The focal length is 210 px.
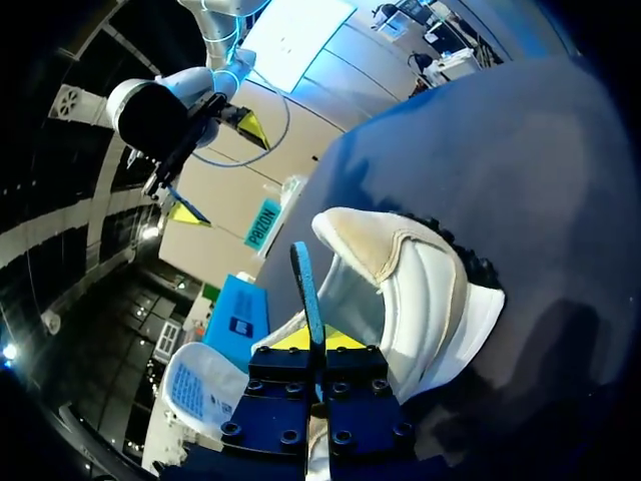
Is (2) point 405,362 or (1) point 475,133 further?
(1) point 475,133

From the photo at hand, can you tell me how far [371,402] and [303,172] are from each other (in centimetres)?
211.6

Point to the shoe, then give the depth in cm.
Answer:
(426, 291), 9.2 cm

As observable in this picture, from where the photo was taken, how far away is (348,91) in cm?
179.5

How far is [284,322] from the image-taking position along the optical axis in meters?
0.42

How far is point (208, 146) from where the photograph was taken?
1802 millimetres

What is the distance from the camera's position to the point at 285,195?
1.71 meters

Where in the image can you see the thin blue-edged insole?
(305, 286)

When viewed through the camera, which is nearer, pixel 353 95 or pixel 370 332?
pixel 370 332

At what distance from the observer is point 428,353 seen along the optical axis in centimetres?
8.6

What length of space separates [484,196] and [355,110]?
7.071 feet

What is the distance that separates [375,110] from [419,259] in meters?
2.43

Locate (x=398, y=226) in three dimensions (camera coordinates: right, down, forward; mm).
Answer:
(41, -10, 105)

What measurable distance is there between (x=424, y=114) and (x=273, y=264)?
66.8 cm

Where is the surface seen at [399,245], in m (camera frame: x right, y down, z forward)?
(0.039, 0.000, 0.098)

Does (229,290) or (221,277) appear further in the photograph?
(221,277)

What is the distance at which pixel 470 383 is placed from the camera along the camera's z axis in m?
0.09

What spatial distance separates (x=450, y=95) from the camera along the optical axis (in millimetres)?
230

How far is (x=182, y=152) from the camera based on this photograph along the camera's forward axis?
179mm
